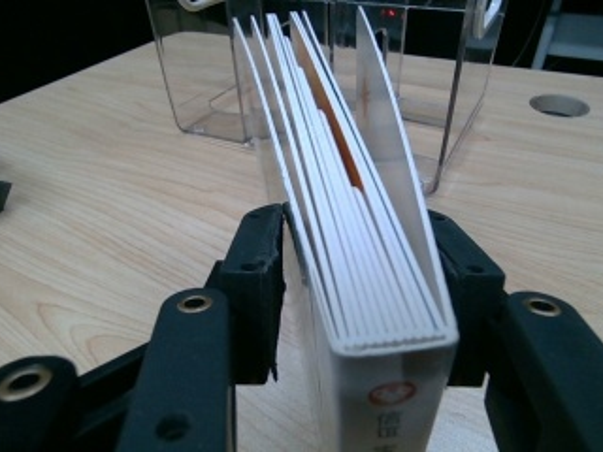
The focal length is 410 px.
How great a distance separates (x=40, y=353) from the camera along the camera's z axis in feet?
0.679

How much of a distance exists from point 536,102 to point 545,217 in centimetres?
19.3

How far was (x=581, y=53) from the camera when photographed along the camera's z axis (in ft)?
4.926

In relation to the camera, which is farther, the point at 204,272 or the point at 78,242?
the point at 78,242

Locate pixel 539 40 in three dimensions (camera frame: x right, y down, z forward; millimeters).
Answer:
(904, -704, 1524)

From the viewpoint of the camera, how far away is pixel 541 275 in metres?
0.219

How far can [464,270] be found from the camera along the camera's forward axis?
0.073 metres

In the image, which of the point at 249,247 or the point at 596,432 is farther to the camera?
the point at 249,247

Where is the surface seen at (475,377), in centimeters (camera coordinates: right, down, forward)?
(3.4, 3.0, 8.0)

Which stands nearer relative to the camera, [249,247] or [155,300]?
[249,247]

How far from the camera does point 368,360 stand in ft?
0.213

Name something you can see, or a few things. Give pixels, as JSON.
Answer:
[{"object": "pages", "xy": [325, 161]}]

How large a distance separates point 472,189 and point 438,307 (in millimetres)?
236

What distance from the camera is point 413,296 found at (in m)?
0.071

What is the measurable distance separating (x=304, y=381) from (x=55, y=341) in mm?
131

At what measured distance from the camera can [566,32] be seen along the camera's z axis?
1491mm

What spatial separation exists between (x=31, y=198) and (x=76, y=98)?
7.89 inches

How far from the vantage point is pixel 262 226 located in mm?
94
